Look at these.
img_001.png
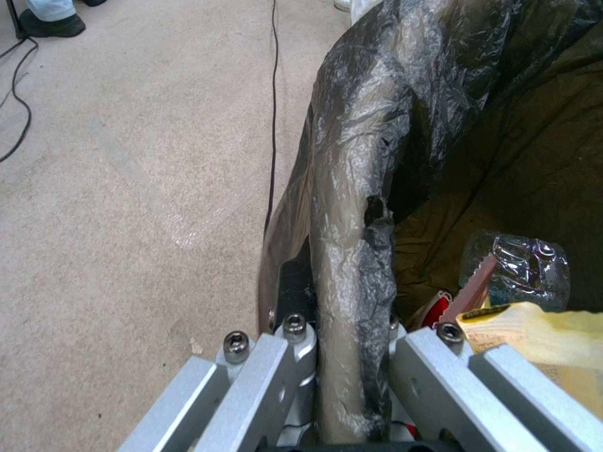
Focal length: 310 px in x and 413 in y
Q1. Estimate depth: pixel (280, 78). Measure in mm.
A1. 950 mm.

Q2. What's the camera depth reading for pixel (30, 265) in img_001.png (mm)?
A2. 630 mm.

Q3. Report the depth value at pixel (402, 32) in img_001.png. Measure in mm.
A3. 134 mm.

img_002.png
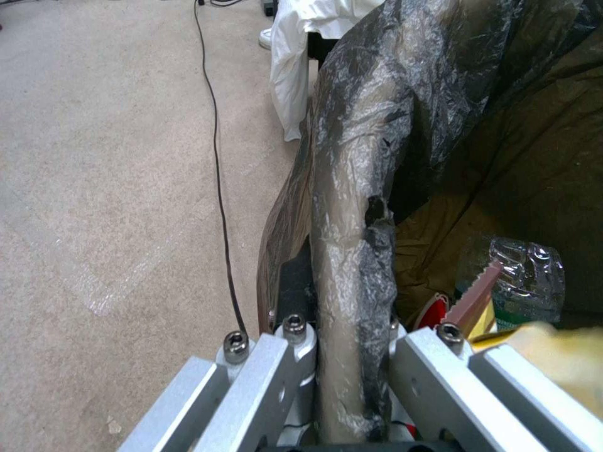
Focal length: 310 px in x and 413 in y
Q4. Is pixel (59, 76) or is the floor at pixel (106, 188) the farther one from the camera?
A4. Pixel (59, 76).

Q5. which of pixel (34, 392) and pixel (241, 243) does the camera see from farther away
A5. Pixel (241, 243).

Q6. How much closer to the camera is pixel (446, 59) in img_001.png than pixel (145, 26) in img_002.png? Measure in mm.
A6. 1092 mm.

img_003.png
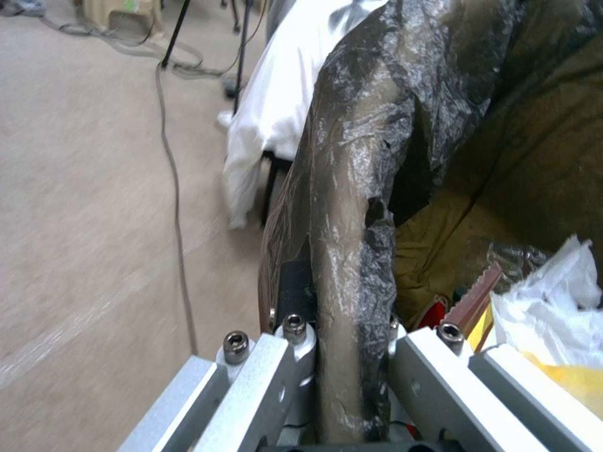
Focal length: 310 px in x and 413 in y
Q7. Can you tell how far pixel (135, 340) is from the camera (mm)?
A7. 637 mm.

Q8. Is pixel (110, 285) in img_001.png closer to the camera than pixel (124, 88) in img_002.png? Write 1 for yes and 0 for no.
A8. 1

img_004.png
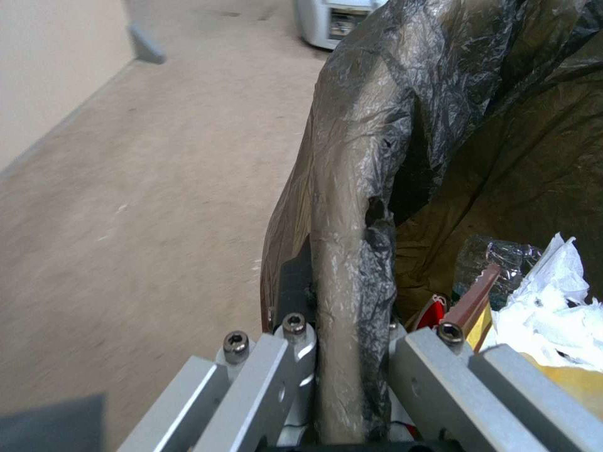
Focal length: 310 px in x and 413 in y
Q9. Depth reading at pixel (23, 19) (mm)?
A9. 741 mm.

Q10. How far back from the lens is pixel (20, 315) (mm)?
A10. 517 mm.

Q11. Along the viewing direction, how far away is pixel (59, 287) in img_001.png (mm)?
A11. 601 mm.

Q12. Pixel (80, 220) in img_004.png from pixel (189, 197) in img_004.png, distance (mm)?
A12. 227 mm.

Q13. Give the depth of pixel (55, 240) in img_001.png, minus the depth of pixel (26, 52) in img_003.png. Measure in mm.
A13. -476 mm.

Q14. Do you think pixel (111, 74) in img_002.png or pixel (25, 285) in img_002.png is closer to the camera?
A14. Pixel (25, 285) in img_002.png.

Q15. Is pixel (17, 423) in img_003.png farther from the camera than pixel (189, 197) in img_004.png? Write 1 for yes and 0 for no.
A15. 0

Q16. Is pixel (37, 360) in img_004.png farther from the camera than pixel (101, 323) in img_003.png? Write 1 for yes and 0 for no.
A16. 0

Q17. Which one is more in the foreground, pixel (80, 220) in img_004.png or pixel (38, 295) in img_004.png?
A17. Pixel (38, 295) in img_004.png.

